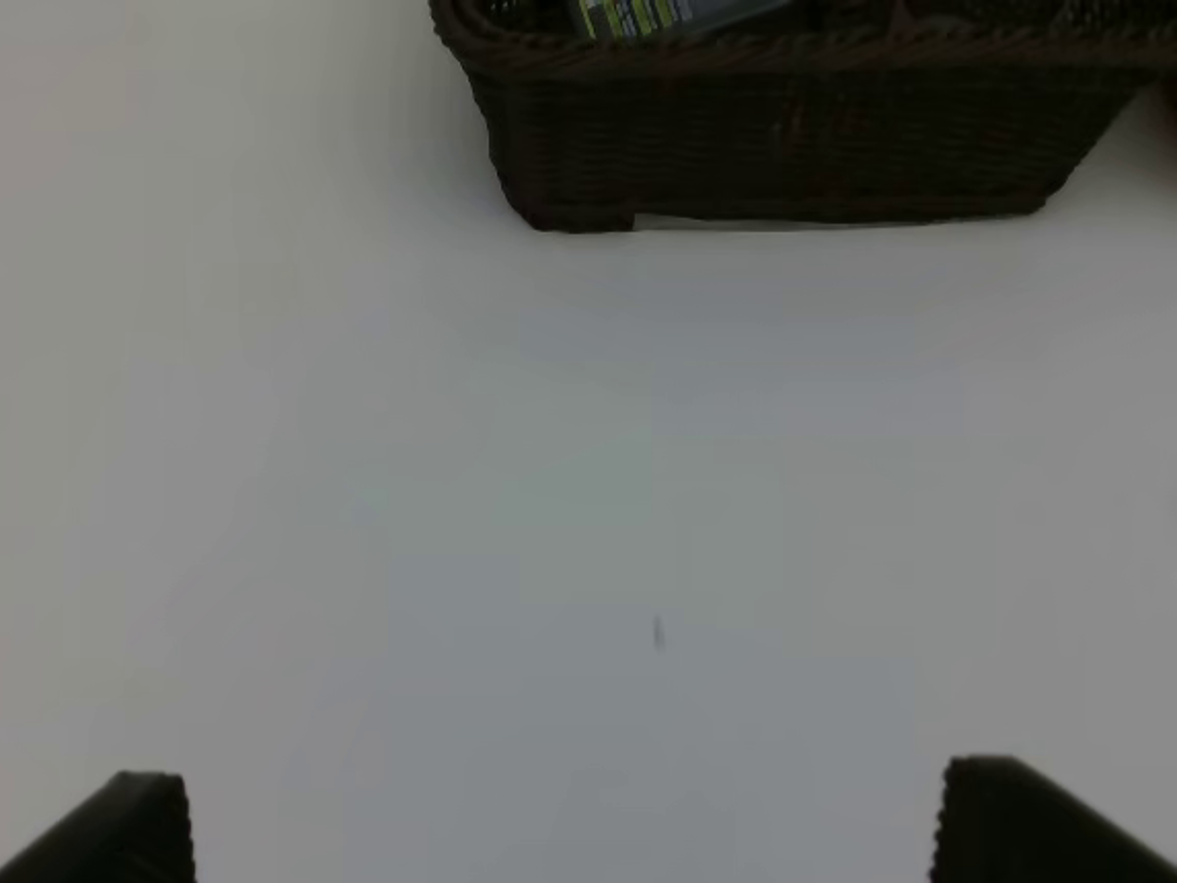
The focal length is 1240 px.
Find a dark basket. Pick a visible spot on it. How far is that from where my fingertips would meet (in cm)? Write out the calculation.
Where the fingertips would meet: pixel (564, 805), depth ≈ 12.4 cm
Dark basket: pixel (787, 134), depth ≈ 48.8 cm
Ahead = object depth − fingertip depth = 48.8 − 12.4 = 36.4 cm
Right of the fingertips ≈ 9.7 cm
Down from the fingertips ≈ -17.3 cm
Straight-line distance = √(ahead² + right² + down²) = √(36.4² + 9.7² + (-17.3)²) = 41.5 cm
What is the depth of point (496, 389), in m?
0.482
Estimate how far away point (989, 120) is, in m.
0.488
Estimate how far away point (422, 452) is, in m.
0.463
